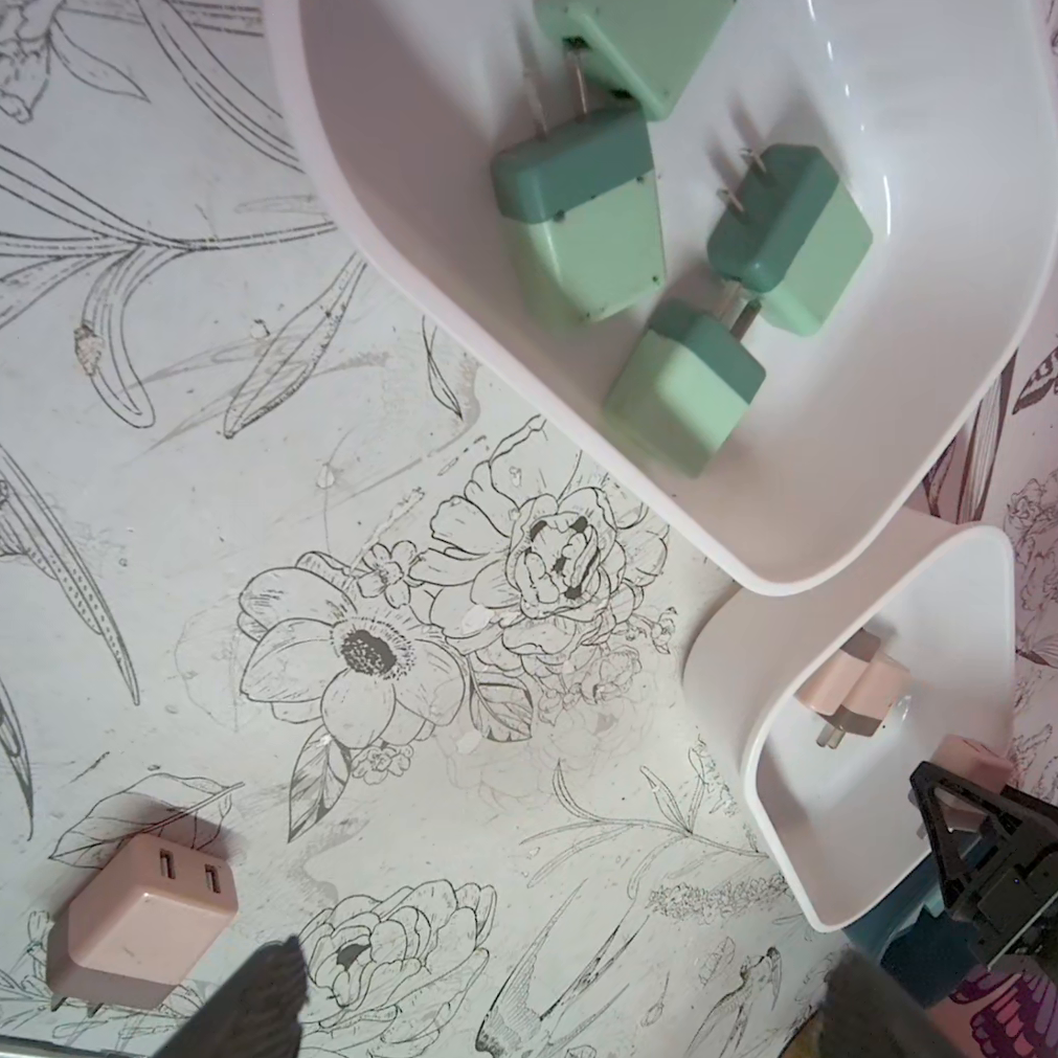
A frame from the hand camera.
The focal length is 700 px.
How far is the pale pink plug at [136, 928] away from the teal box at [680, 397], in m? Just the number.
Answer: 0.244
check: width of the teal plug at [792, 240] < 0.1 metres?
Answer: Yes
